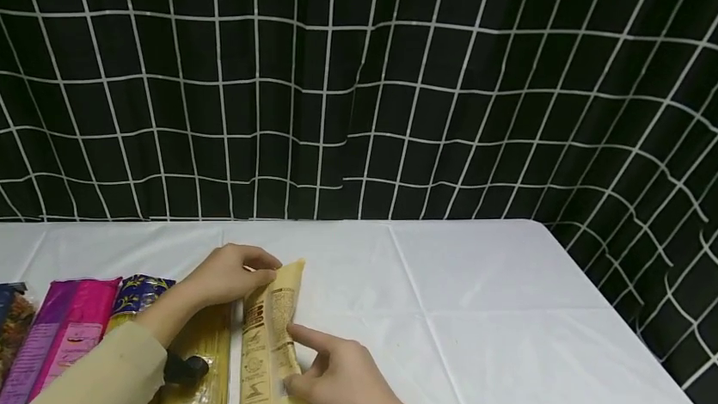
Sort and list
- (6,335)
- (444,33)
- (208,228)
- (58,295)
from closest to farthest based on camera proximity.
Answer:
(6,335) < (58,295) < (444,33) < (208,228)

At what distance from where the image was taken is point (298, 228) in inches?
28.75

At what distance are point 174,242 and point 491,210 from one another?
0.532 metres

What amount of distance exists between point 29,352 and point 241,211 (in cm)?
37.1

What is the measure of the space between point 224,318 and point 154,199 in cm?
28.0

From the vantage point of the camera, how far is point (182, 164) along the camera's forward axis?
0.662 meters

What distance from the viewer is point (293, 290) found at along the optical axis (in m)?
0.539

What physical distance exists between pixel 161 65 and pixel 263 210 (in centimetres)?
28.6

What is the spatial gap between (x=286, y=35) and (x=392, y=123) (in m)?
0.209

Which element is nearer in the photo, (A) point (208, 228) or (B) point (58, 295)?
(B) point (58, 295)

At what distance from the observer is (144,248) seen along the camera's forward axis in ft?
2.102

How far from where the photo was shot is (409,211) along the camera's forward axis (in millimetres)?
774

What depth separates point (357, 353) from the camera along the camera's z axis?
410mm

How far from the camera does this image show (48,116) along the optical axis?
1.836 ft

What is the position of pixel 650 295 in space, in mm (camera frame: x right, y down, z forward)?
(397, 146, 683)

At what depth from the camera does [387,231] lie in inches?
29.70

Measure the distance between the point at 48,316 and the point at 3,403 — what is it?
0.119 meters

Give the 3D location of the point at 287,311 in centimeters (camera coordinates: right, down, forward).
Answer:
(-8.3, 14.1, 50.6)

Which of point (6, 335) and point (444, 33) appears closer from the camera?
point (6, 335)

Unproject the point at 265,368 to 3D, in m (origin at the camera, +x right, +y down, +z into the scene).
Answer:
(-0.100, 0.200, 0.462)

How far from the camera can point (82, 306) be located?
19.85 inches

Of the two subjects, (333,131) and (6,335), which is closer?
(6,335)

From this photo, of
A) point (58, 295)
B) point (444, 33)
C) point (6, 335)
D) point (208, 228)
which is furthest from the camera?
point (208, 228)
